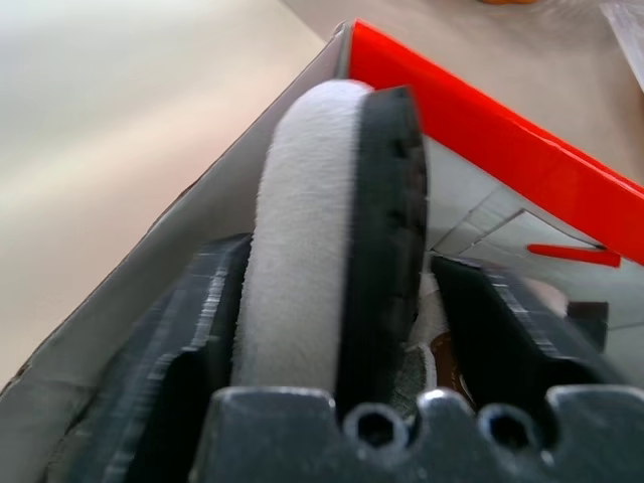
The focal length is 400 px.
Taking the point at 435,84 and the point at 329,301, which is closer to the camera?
the point at 329,301

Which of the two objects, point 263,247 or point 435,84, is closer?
point 263,247

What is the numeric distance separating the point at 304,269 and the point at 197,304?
0.72 inches

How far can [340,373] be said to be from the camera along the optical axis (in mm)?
63

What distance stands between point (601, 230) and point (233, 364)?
0.120 metres

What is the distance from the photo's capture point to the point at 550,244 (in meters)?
0.135

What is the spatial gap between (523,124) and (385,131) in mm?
59

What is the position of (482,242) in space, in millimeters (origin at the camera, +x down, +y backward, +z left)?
(0, -145, -60)

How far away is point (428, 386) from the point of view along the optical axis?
0.072 m

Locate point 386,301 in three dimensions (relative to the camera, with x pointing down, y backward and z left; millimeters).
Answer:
(10, -67, -11)

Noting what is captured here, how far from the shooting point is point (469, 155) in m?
0.123

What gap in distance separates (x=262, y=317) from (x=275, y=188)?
2.4 cm

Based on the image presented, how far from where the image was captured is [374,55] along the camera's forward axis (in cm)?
11.0

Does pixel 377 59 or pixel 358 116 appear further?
pixel 377 59

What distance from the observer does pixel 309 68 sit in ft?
0.337

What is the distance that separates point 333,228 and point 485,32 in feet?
0.841

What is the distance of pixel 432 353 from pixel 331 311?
31 mm

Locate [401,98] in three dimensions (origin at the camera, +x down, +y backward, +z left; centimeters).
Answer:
(-3.1, -8.5, -1.8)

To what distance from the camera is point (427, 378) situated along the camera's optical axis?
7.3 cm

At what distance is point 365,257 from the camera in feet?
0.219

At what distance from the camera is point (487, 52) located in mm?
251
